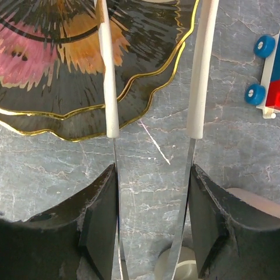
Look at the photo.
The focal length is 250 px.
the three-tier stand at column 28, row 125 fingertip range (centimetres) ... 16
